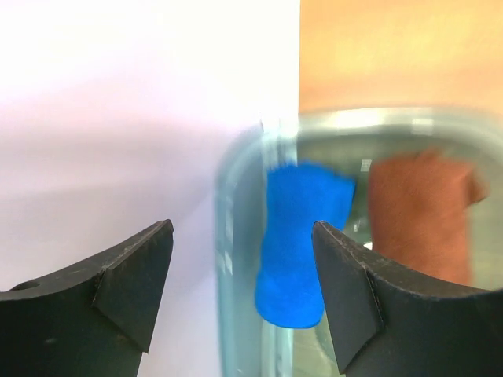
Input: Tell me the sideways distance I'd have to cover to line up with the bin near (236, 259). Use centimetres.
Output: Left by 1.1 centimetres.
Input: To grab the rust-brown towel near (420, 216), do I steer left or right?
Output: Right.
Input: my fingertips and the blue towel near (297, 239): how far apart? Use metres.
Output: Approx. 0.164 metres.
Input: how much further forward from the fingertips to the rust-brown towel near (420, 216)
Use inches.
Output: Approx. 2.0 inches.
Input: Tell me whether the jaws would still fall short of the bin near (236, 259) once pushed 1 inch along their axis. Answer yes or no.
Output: Yes.
